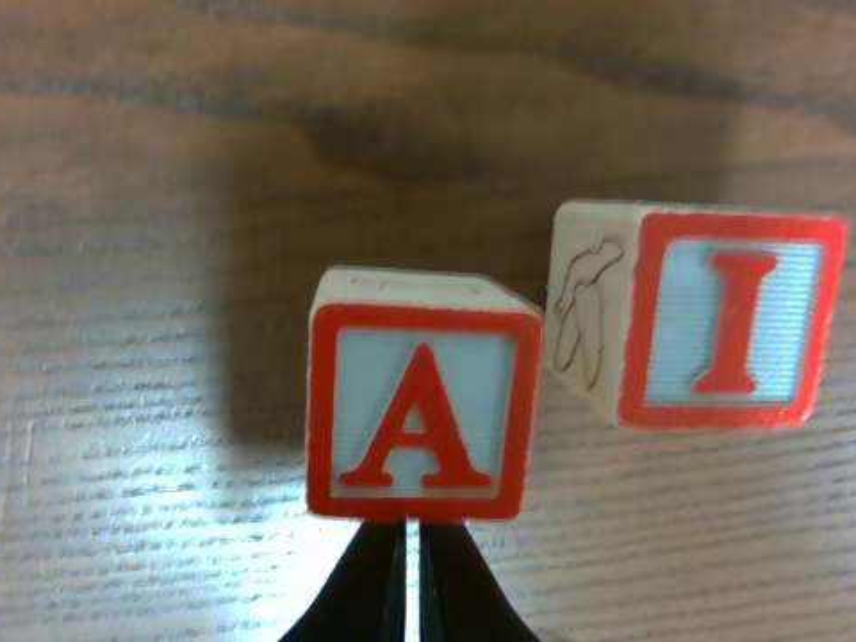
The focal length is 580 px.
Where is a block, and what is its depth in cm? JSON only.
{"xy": [423, 336], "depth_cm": 7.4}
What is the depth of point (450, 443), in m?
0.077
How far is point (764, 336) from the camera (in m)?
0.079
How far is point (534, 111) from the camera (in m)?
0.098
